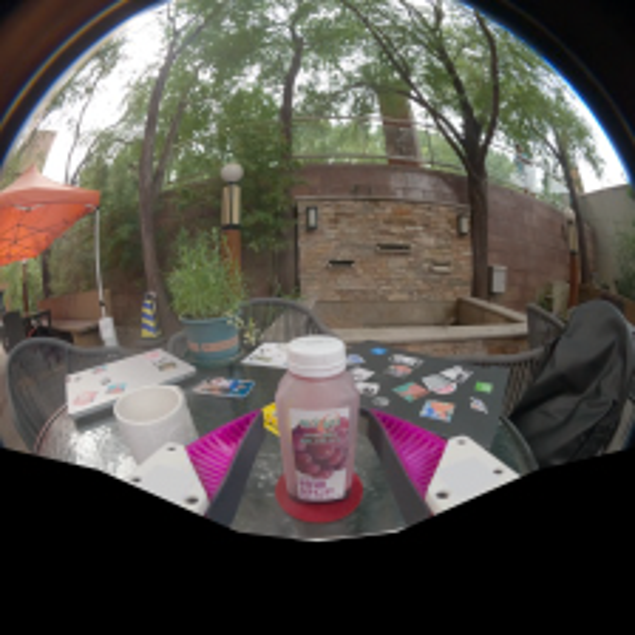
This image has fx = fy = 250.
### How far is the potted plant from me, looking through this camera, in m? Number only. If it isn't there, say "not visible".
0.51

### Give a pixel on a brick wall, and its distance along the optical axis in m. If it isn't there, say "not visible".
[384, 242], 3.28 m

### Estimate depth: point [202, 174]. Use m. Number only.
2.54

